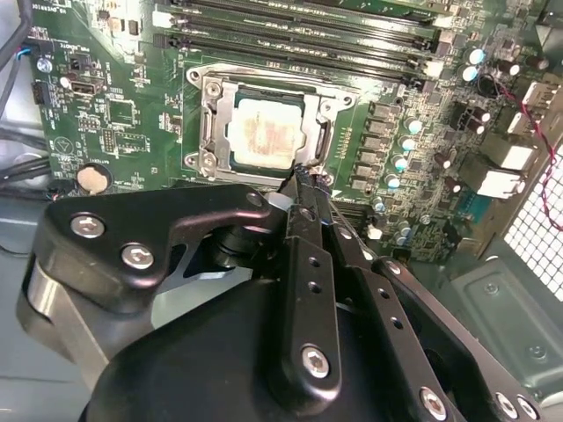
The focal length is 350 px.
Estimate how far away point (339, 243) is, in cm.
11.6
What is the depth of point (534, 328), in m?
0.182
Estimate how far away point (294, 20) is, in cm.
19.0
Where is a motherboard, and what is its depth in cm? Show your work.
Position in the image: (159, 94)
Opposite edges: (44, 130), (554, 130)
Apparent size = 554 − 44 = 510 px
Actual size ≈ 31.2 cm
Distance = focal length × actual size / apparent size = 350 × 31.2 / 510 = 21.4 cm
